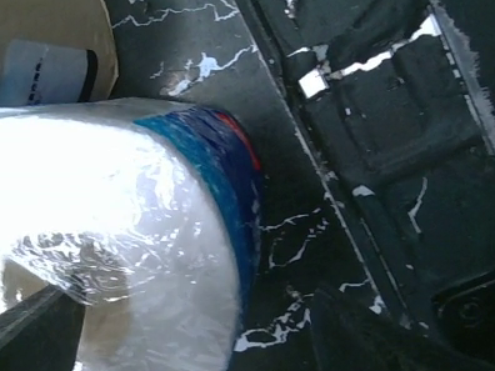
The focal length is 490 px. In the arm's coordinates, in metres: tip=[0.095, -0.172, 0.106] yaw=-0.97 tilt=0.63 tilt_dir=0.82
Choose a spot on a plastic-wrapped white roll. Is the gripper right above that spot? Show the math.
Plastic-wrapped white roll: pixel (116, 201)
Going straight down, the gripper lands at: (194, 295)
Error right in the image ≈ -0.015 m
Error up in the image ≈ 0.032 m
Image right, in the arm's axes = (cos(yaw), sin(yaw)) = (cos(-0.97), sin(-0.97)) = (0.565, -0.825)
Image up, in the arm's axes = (-sin(yaw), cos(yaw)) = (0.825, 0.565)
Move = error right × image right + error up × image up = -0.015 × (0.565, -0.825) + 0.032 × (0.825, 0.565) = (0.018, 0.030) m
New position = tip + move = (0.095, -0.172) + (0.018, 0.030) = (0.113, -0.142) m
Length of the move = √(0.018² + 0.030²) = 0.035 m
Lined up (within 0.02 m)? 0.035 ≥ 0.02, so no
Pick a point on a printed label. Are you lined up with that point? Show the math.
Printed label: pixel (44, 74)
Going straight down, the gripper lands at: (194, 295)
Error right in the image ≈ -0.055 m
Error up in the image ≈ 0.066 m
Image right, in the arm's axes = (cos(yaw), sin(yaw)) = (cos(-0.97), sin(-0.97)) = (0.565, -0.825)
Image up, in the arm's axes = (-sin(yaw), cos(yaw)) = (0.825, 0.565)
Move = error right × image right + error up × image up = -0.055 × (0.565, -0.825) + 0.066 × (0.825, 0.565) = (0.023, 0.083) m
New position = tip + move = (0.095, -0.172) + (0.023, 0.083) = (0.118, -0.089) m
Length of the move = √(0.023² + 0.083²) = 0.086 m
Lined up (within 0.02 m)? 0.086 ≥ 0.02, so no
